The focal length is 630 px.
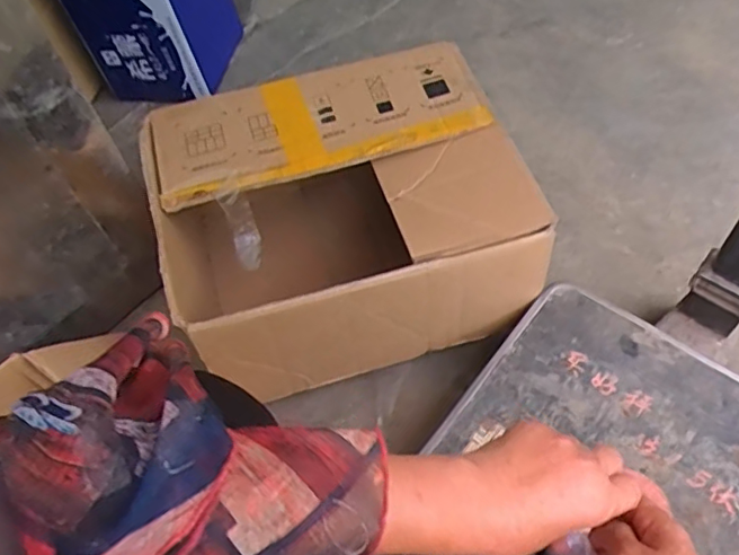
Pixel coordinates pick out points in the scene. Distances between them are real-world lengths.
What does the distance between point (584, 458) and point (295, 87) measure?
533 millimetres

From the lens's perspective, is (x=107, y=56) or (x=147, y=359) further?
(x=107, y=56)

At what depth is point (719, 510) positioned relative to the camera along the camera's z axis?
0.56m

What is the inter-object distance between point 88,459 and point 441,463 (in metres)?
0.18

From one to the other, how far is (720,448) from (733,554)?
0.10m

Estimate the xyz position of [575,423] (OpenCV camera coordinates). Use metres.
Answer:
(0.206, 0.146, 0.620)

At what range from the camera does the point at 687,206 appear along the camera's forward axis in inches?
33.68

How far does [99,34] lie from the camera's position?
86.1 cm

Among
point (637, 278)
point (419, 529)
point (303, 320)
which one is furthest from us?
point (637, 278)

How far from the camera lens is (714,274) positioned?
0.65 metres

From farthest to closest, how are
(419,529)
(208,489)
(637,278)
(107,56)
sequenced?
(107,56), (637,278), (419,529), (208,489)

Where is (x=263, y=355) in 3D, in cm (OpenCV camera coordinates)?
(-10.7, 7.9, 63.9)

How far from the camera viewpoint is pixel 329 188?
921 mm

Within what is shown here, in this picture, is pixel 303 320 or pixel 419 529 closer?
pixel 419 529

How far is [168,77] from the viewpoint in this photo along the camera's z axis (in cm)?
93.5

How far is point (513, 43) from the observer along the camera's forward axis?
1.05 metres

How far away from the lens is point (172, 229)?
691 millimetres

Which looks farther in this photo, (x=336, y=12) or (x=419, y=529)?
(x=336, y=12)

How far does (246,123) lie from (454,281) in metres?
0.30

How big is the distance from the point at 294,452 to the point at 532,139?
2.468 ft

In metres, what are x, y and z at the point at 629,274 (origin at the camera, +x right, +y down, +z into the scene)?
(0.340, -0.004, 0.806)

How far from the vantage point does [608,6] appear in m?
1.07

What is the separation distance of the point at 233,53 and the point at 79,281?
0.46m
